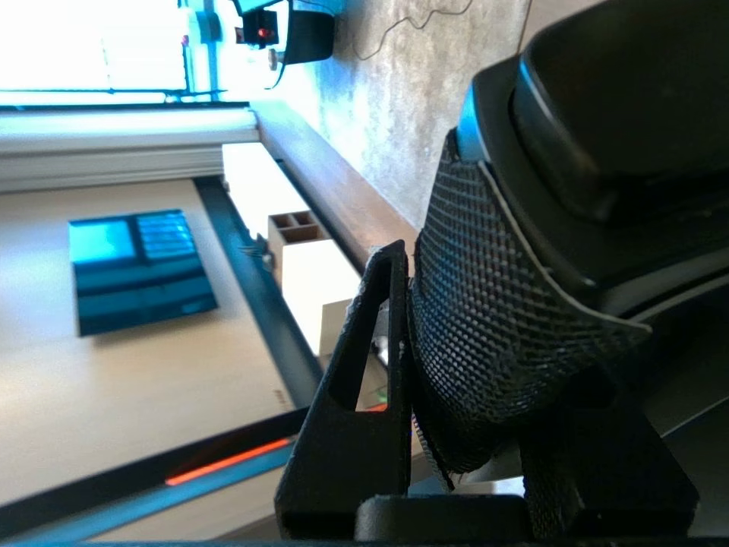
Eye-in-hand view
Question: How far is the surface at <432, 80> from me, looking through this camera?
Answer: 206 cm

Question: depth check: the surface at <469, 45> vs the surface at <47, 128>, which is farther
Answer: The surface at <47, 128>

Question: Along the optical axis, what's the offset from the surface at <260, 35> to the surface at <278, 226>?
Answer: 64 cm

